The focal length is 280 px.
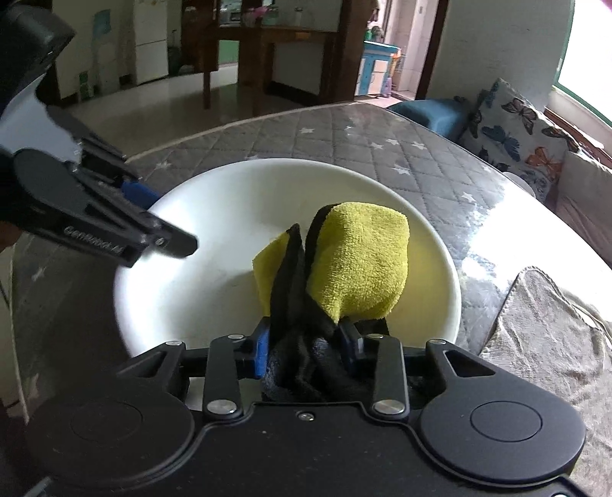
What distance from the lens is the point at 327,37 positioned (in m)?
1.801

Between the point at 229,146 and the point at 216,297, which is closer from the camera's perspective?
the point at 216,297

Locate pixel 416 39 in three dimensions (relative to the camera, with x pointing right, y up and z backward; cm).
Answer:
(148.9, 292.3, -286.7)

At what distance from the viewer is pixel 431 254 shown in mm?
199

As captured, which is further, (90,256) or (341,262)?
(90,256)

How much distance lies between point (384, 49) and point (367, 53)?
1.080 ft

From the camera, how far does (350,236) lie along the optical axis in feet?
0.426

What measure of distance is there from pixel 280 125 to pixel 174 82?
3617 millimetres

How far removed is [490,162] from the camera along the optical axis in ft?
4.066

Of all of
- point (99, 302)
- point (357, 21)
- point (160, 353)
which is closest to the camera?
point (160, 353)

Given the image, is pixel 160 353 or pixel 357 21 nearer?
pixel 160 353

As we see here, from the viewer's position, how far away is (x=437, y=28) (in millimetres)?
1263

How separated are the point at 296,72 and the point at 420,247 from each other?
2.627 metres

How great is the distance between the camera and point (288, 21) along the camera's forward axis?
179.7 centimetres

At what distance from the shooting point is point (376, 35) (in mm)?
2714

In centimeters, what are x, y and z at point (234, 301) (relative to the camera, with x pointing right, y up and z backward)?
(-5.0, -3.2, -19.1)

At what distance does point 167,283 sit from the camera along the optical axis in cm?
17.8

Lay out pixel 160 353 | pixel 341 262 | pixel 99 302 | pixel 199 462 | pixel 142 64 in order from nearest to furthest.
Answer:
pixel 199 462, pixel 160 353, pixel 341 262, pixel 99 302, pixel 142 64

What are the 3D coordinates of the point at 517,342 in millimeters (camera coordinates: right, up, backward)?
(185, -78, -193)

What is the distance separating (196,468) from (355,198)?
0.766 ft

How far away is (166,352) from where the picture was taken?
0.079 meters

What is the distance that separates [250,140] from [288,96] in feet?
8.100

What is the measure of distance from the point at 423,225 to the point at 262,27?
2.026 metres
